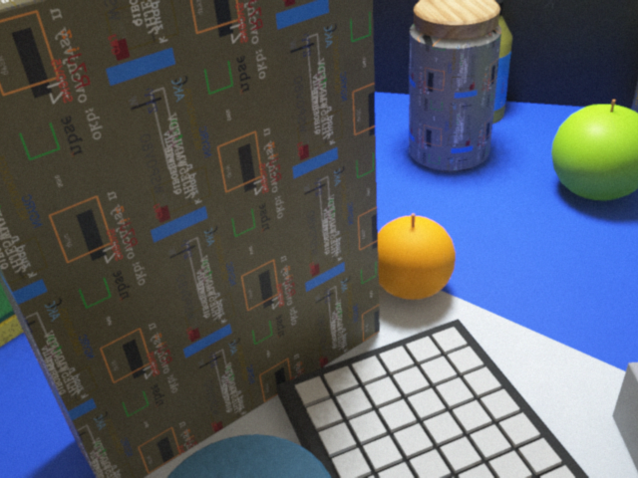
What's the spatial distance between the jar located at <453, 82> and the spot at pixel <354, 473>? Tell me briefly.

Approximately 33.2 centimetres.

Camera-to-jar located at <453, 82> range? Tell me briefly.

56.9 centimetres from the camera.

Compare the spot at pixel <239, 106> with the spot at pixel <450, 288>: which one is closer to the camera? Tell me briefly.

I'd say the spot at pixel <239, 106>.

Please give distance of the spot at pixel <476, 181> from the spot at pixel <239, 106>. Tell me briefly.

I'd say 34.5 centimetres.

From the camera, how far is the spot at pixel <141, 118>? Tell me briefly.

Estimated at 29.2 centimetres.

